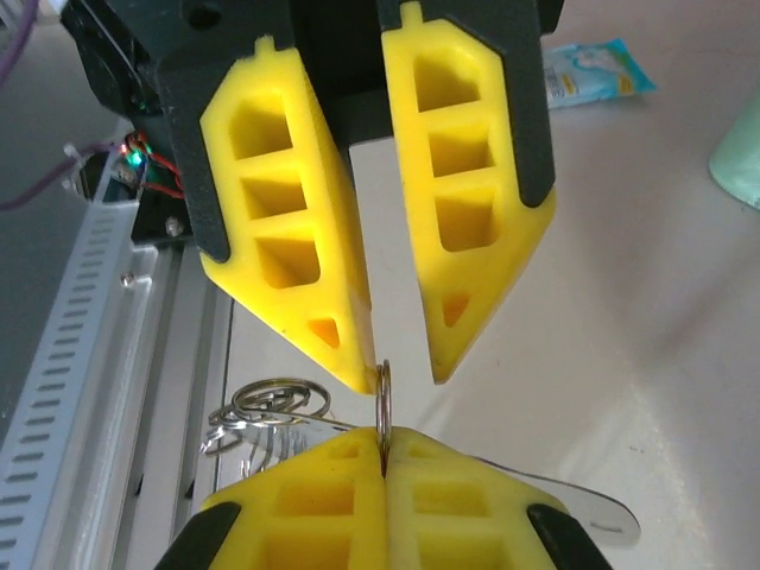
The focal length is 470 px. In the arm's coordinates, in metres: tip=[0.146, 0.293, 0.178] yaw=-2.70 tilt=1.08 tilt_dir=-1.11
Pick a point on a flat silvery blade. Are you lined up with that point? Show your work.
Flat silvery blade: pixel (577, 499)
Spot straight below the gripper: (398, 545)
Error right in the image ~ 0.091 m
Error up in the image ~ 0.020 m
Image right, in the arm's axes = (cos(yaw), sin(yaw)) = (cos(-2.70), sin(-2.70)) = (-0.904, -0.427)
Image up, in the arm's axes = (-sin(yaw), cos(yaw)) = (0.427, -0.904)
Move = error right * image right + error up * image up = 0.091 * (-0.904, -0.427) + 0.020 * (0.427, -0.904) = (-0.074, -0.057) m
Target = tip + move = (0.146, 0.293) + (-0.074, -0.057) = (0.072, 0.236) m
Distance to move = sqrt((-0.074)**2 + (-0.057)**2) = 0.093 m
Lined up (within 0.02 m)? 0.093 >= 0.02, so no
